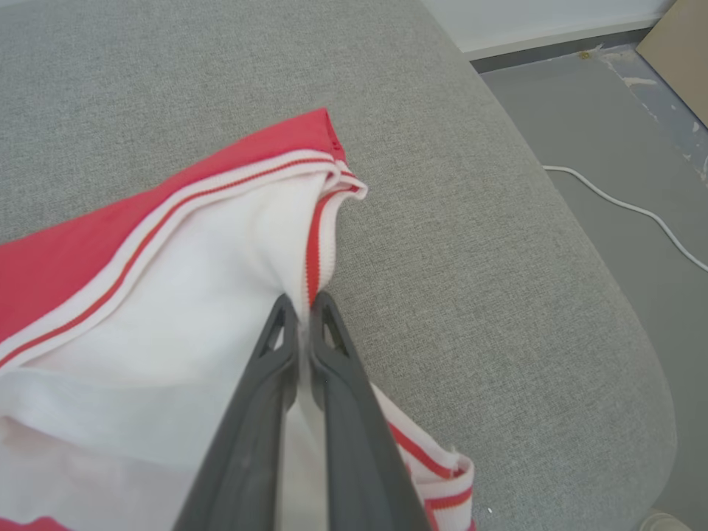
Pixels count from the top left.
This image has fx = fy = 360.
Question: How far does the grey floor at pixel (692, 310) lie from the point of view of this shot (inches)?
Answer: 22.7 in

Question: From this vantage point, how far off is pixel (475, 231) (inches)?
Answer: 8.4 in

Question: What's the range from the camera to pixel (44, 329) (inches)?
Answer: 5.3 in

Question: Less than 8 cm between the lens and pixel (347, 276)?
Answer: no

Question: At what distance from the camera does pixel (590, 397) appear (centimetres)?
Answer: 18.7 cm

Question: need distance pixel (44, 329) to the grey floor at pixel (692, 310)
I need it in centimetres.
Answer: 78.1 cm

